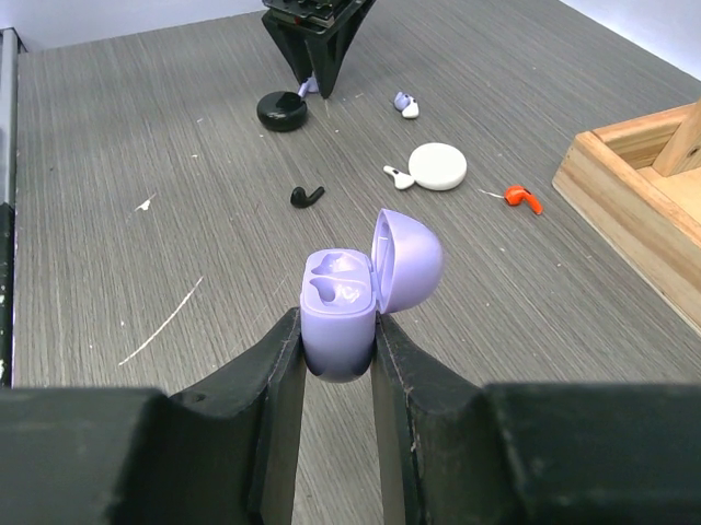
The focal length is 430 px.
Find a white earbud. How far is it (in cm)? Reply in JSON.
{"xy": [405, 181], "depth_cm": 36.2}
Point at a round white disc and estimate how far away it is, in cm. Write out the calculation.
Location: (436, 164)
Edges: (409, 166), (466, 166)
Span in the image = 466 - 409 = 57 px
Real span ≈ 4.8 cm
Depth = focal length * real span / span in the image = 430 * 4.8 / 57 = 36.2 cm
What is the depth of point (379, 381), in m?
0.103
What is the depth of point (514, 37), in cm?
53.5
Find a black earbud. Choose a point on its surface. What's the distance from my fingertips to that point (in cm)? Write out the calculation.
Where the fingertips would meet: pixel (338, 319), depth ≈ 14.9 cm
Black earbud: pixel (300, 201), depth ≈ 34.8 cm
Ahead = object depth - fingertip depth = 34.8 - 14.9 = 19.9 cm
Right of the fingertips ≈ -3.3 cm
Down from the fingertips ≈ -7.1 cm
Distance = sqrt(ahead^2 + right^2 + down^2) = sqrt(19.9^2 + (-3.3)^2 + (-7.1)^2) = 21.4 cm
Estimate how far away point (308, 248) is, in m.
0.327
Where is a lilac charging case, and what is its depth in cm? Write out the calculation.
Location: (346, 287)
Edges: (304, 352), (415, 221)
Span in the image = sqrt((415 - 304)^2 + (352 - 221)^2) = 172 px
Real span ≈ 4.7 cm
Depth = focal length * real span / span in the image = 430 * 4.7 / 172 = 11.8 cm
